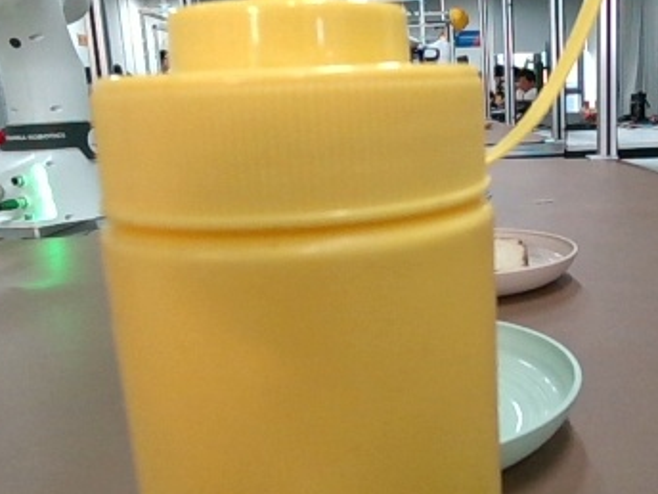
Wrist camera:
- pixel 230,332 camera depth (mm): 103
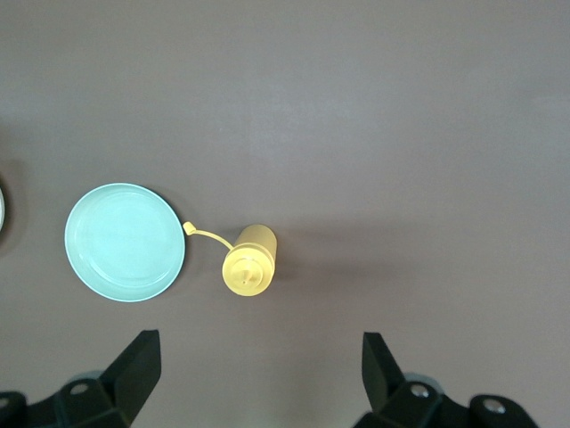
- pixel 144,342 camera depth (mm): 135
